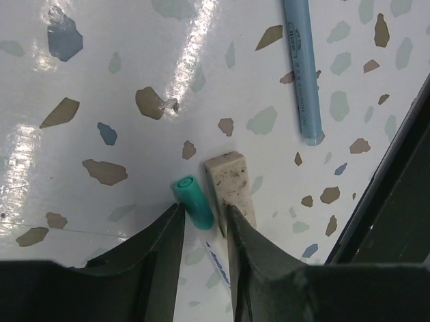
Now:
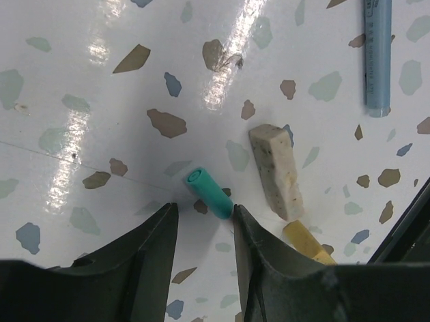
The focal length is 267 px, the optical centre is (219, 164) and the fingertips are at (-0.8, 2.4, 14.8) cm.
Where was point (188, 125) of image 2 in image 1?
[128, 171]
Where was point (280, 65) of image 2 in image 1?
[216, 106]
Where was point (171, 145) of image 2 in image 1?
[112, 192]
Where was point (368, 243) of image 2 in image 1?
[317, 255]
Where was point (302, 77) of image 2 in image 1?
[239, 114]
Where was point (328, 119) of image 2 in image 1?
[268, 149]
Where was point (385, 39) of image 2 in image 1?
[311, 77]
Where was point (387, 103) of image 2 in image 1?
[319, 133]
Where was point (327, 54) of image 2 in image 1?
[260, 92]
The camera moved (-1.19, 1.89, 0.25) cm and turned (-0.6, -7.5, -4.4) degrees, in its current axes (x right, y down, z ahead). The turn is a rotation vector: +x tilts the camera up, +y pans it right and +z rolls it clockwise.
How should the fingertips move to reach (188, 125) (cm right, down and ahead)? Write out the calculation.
Same point in image 1: (128, 171)
Lens distortion: small
With the camera's turn undone = (128, 171) rotated by (0.6, 7.5, 4.4) degrees = (165, 163)
Parallax in y = 163 - 125 = 38 px
Pixels from centre = 163 - 164 = -1 px
Depth = (focal length × move down - pixels from centre × move ahead) / parallax = (267 × 1.89 - (-1) × 0.25) / 38 = (504.63 - (-0.25)) / 38 = 504.88 / 38 = 13.3 cm
Right of the camera = (x - centre x) × depth / focal length = (188 - 219) × 13.3 / 267 = -1.5 cm
Down from the camera = (y - centre y) × depth / focal length = (125 - 164) × 13.3 / 267 = -1.9 cm
Offset = (right, down, depth) - fingertips = (-1.5, -1.9, 13.3) - (-0.8, 2.4, 14.8) = (-0.7, -4.3, -1.5) cm
If I closed now, would that point be between the fingertips? no
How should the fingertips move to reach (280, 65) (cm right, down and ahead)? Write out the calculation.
Same point in image 1: (216, 106)
Lens distortion: small
With the camera's turn undone = (216, 106) rotated by (0.6, 7.5, 4.4) degrees = (256, 104)
Parallax in y = 104 - 65 = 39 px
Pixels from centre = 104 - 164 = -60 px
Depth = (focal length × move down - pixels from centre × move ahead) / parallax = (267 × 1.89 - (-60) × 0.25) / 39 = (504.63 - (-15)) / 39 = 519.63 / 39 = 13.3 cm
Right of the camera = (x - centre x) × depth / focal length = (280 - 219) × 13.3 / 267 = 3.0 cm
Down from the camera = (y - centre y) × depth / focal length = (65 - 164) × 13.3 / 267 = -4.9 cm
Offset = (right, down, depth) - fingertips = (3.0, -4.9, 13.3) - (-0.8, 2.4, 14.8) = (3.8, -7.3, -1.5) cm
If I closed now, would that point be between the fingertips? no
